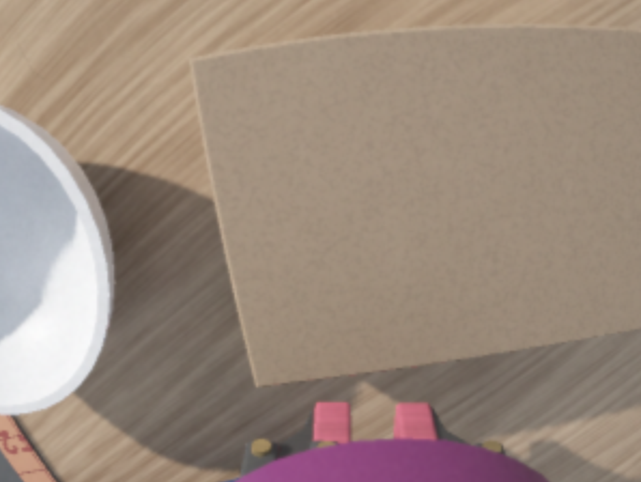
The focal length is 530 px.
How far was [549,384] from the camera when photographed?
0.164 meters

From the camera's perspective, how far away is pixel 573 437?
0.568 feet

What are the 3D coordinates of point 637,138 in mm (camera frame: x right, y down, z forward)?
(70, -25, 103)

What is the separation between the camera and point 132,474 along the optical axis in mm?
174

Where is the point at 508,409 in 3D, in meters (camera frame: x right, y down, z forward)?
(0.065, 0.057, 0.167)

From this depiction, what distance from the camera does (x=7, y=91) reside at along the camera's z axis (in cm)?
12.9

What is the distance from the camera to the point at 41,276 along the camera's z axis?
141 mm

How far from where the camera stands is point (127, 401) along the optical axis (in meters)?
0.163

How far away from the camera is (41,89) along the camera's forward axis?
0.130m

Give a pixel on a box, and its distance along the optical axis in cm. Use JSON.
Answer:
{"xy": [439, 190], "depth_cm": 10.7}

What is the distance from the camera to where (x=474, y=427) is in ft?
0.555

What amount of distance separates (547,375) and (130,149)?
0.149m
